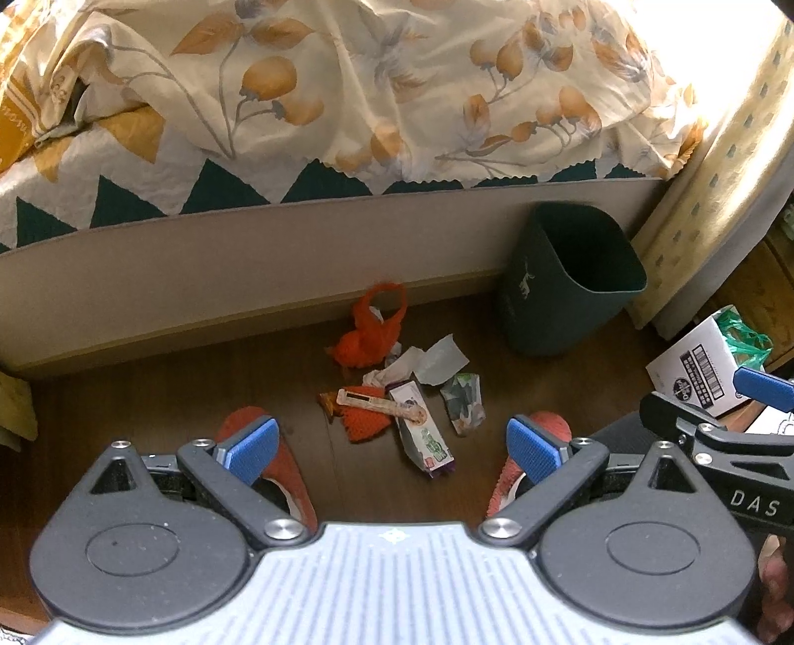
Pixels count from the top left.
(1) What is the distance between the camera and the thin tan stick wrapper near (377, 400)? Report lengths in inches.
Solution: 26.8 inches
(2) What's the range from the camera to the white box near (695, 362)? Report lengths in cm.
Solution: 67.2 centimetres
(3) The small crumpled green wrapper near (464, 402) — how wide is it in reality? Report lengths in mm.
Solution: 76 millimetres
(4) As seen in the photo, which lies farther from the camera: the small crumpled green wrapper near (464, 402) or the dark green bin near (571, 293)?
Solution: the small crumpled green wrapper
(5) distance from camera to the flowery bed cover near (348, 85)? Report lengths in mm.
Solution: 335 millimetres
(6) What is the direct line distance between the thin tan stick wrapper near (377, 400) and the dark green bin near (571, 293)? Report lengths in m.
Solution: 0.398 metres
